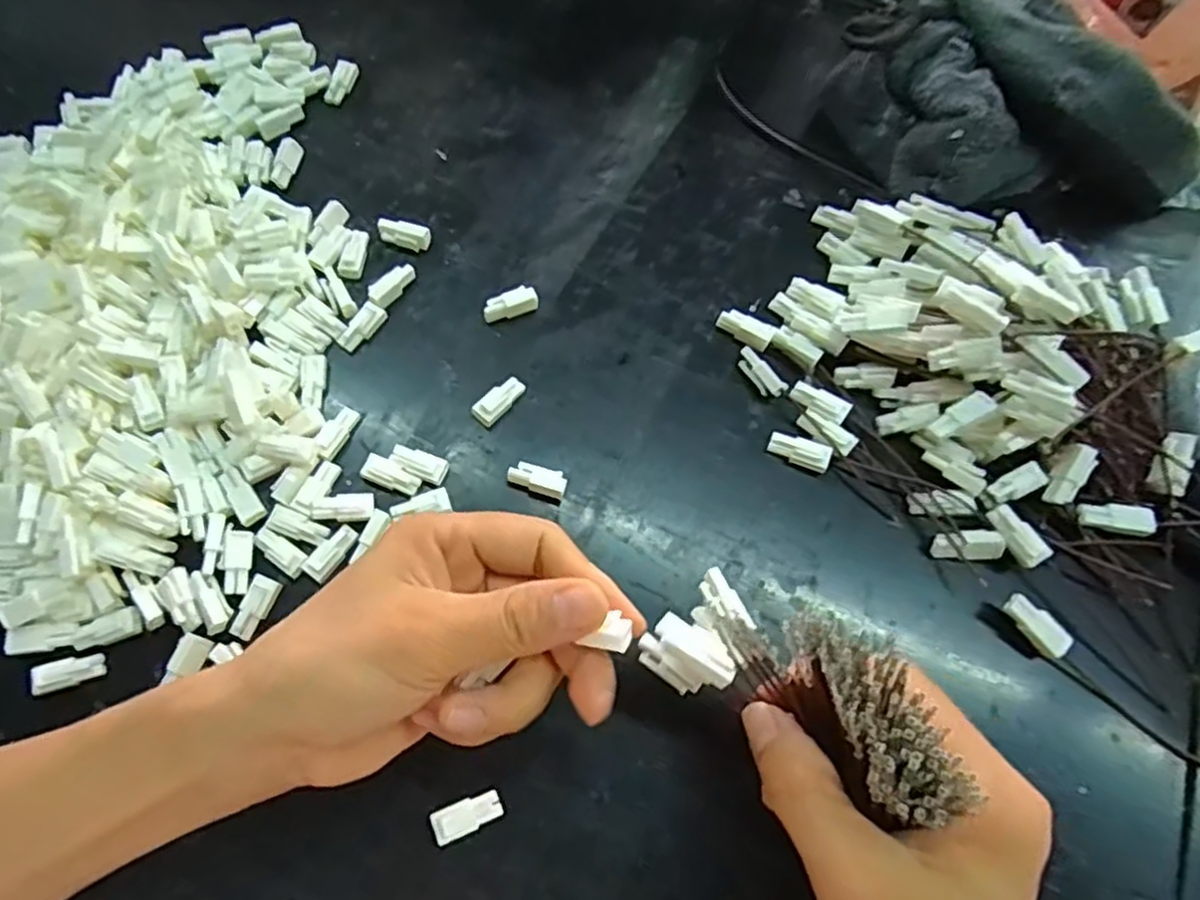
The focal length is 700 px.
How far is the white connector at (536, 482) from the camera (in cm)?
29.9
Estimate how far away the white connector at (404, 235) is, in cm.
34.7
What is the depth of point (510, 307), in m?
0.326
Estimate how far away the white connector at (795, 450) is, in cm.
30.3
